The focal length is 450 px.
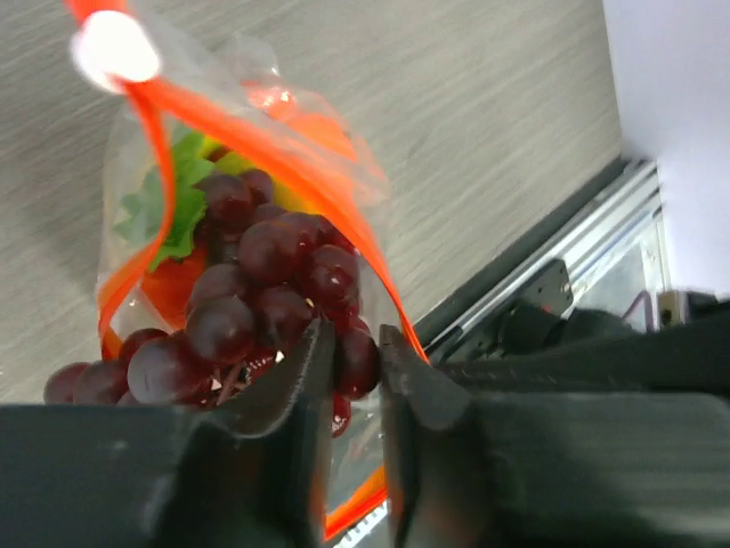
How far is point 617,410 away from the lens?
0.034m

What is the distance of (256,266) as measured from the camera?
5.53 inches

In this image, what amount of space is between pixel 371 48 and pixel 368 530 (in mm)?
458

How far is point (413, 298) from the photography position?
427mm

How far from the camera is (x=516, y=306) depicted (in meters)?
0.489

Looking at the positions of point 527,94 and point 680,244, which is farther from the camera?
point 680,244

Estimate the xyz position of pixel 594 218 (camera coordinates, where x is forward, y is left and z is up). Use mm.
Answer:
(534, -275, 69)

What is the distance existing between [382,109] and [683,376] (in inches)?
12.36

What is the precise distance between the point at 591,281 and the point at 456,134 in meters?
0.287

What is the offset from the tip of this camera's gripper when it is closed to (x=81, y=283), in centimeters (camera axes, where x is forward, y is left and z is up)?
(13.5, 17.9, 1.4)

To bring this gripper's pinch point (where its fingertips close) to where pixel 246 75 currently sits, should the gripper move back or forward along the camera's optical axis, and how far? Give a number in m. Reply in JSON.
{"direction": "forward", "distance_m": 0.152}

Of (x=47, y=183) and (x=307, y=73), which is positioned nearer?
(x=47, y=183)

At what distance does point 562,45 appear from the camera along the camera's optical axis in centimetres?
45.4

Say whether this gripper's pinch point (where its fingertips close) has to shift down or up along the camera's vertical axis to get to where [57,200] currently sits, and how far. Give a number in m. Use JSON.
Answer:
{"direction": "up", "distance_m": 0.064}

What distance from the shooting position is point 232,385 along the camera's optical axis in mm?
132

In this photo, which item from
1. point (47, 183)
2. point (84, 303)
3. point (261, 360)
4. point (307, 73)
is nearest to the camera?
point (261, 360)

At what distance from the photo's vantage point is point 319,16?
0.324 metres

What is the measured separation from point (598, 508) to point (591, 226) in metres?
0.572

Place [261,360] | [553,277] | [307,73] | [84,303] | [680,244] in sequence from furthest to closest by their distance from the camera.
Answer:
[680,244]
[553,277]
[307,73]
[84,303]
[261,360]

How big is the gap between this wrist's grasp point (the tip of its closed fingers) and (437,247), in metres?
0.292

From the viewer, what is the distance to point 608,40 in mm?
488

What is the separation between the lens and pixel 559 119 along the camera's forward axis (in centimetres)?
47.6

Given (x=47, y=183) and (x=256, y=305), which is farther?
(x=47, y=183)

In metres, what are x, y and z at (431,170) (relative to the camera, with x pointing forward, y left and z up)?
(0.405, -0.059, 0.096)

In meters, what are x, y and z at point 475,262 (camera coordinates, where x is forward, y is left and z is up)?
(0.460, -0.112, 0.015)

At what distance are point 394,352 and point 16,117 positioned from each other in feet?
0.882

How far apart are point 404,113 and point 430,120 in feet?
0.092
